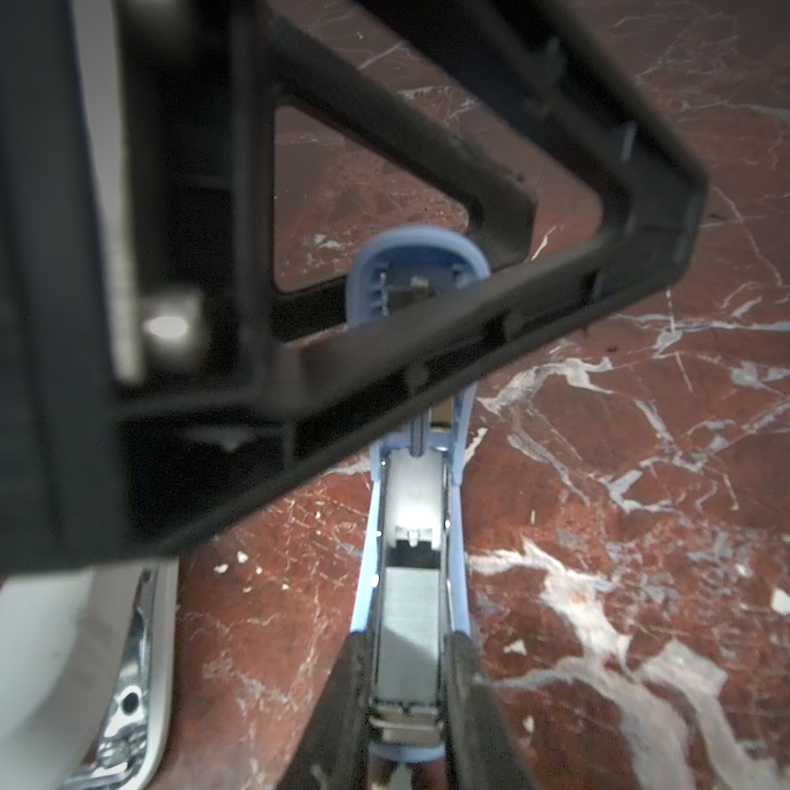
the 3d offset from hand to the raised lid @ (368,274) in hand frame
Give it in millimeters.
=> 5 left; 70 up; 19 forward
